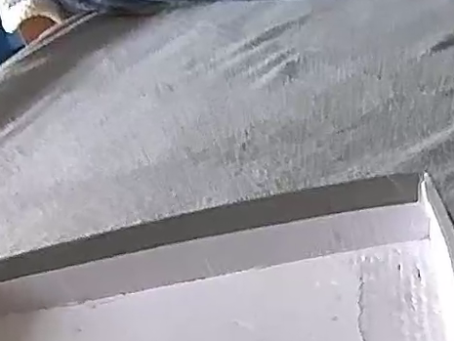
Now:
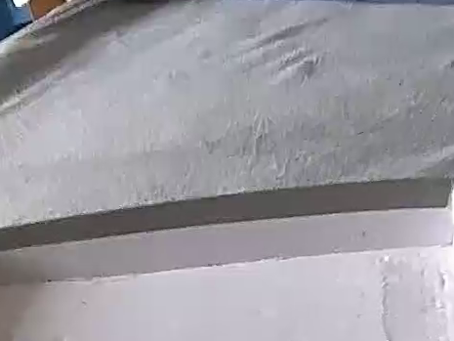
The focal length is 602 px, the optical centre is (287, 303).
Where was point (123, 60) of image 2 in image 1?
[112, 77]
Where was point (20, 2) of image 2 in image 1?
[10, 28]
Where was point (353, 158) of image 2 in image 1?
[334, 157]
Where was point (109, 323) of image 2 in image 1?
out of view
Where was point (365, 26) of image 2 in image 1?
[347, 20]
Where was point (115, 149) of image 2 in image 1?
[105, 170]
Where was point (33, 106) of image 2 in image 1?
[28, 133]
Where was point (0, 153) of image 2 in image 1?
out of view
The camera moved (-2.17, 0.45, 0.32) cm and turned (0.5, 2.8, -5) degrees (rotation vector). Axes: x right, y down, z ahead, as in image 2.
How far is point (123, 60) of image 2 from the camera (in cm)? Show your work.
In image 1: (112, 77)
Lens distortion: too large to triangulate
Estimated depth ≈ 62.7 cm
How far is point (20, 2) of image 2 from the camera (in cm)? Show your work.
In image 1: (10, 28)
Lens distortion: too large to triangulate
Estimated depth ≈ 84.0 cm
